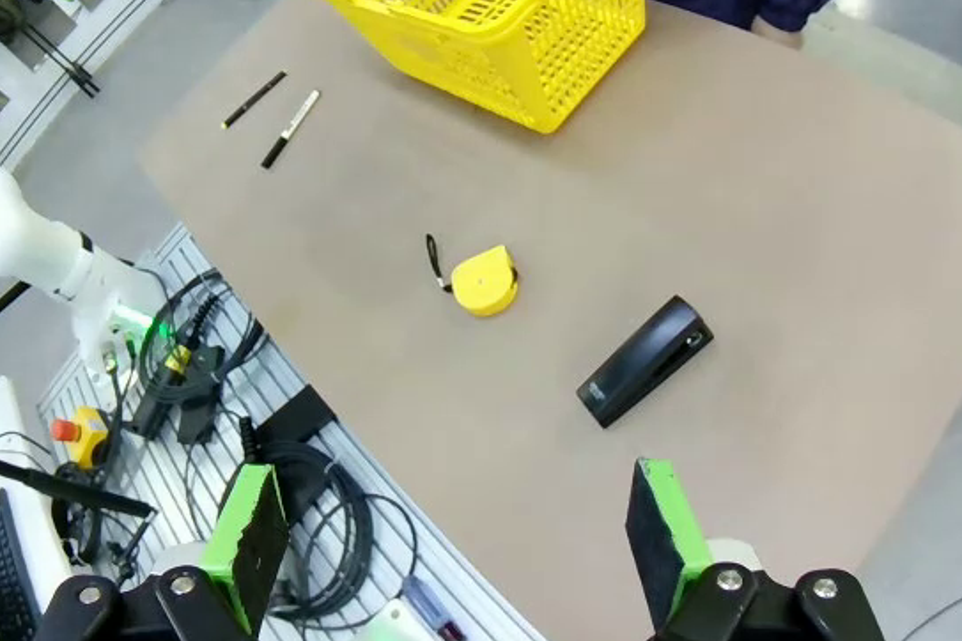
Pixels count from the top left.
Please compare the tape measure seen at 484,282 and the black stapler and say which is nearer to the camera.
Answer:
the black stapler
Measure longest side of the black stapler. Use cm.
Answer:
11 centimetres
